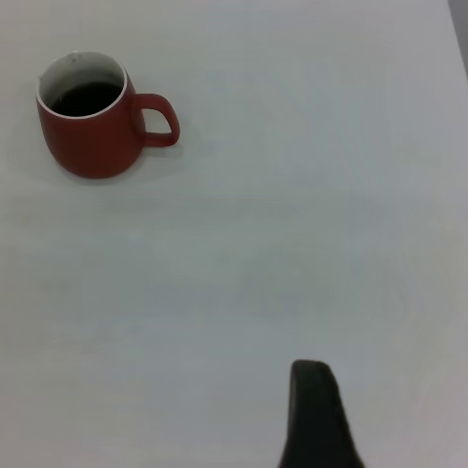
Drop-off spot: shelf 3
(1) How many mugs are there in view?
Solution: There is one mug.
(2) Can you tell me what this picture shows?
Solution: A pale, mostly empty surface is seen from above, with a dark red mug holding a dark liquid near the top left and a black object poking in at the bottom.
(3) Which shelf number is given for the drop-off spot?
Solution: Shelf 3
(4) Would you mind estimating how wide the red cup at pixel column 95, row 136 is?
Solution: 3.7 inches
